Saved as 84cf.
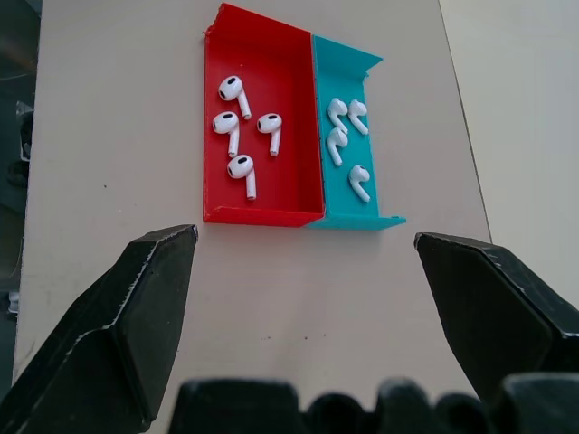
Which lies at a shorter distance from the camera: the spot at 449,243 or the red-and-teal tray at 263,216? the spot at 449,243
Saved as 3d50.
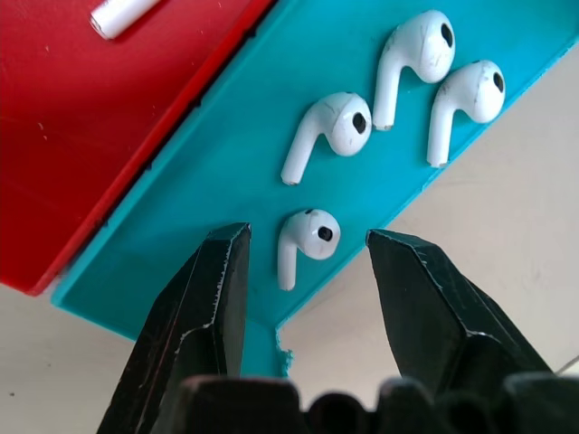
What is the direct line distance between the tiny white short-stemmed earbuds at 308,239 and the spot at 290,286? 19 mm
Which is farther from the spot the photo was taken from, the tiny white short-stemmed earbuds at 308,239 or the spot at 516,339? the tiny white short-stemmed earbuds at 308,239
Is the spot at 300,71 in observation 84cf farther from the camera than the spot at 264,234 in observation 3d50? yes
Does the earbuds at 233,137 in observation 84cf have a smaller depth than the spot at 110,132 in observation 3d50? no
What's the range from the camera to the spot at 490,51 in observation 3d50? 100 mm
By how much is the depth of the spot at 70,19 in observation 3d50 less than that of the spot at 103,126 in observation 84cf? 139 mm
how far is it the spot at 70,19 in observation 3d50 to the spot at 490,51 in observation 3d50 108 mm
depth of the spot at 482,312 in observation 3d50 65 mm
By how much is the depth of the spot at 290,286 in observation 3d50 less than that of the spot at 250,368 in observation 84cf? 103 mm
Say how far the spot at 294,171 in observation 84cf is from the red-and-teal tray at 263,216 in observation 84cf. 56 mm
